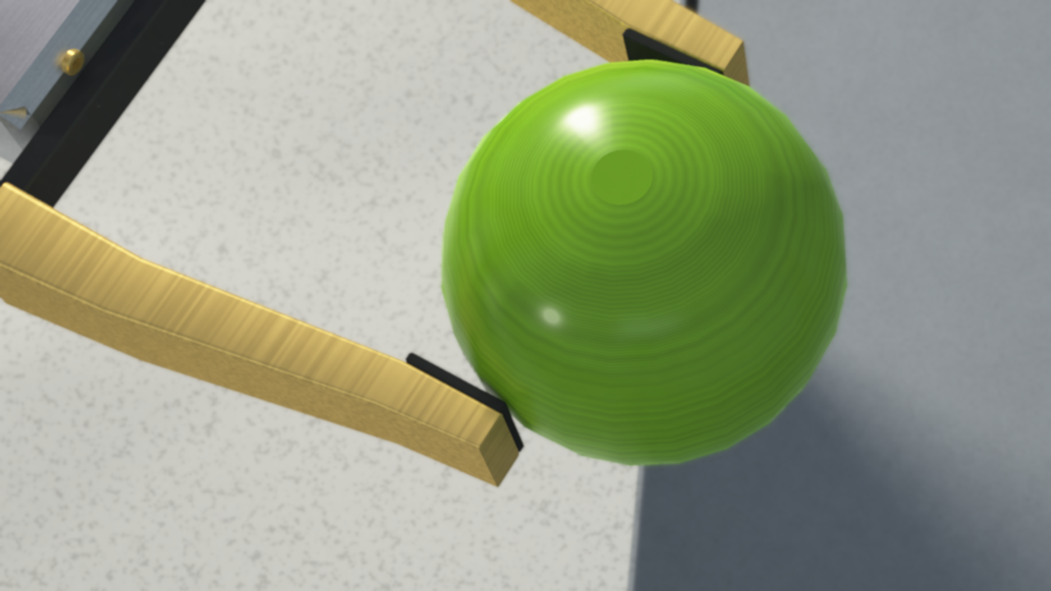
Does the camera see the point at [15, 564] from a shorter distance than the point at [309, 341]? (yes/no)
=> No.
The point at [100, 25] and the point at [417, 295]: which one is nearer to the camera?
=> The point at [100, 25].
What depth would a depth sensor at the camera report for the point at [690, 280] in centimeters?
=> 36.9 cm.
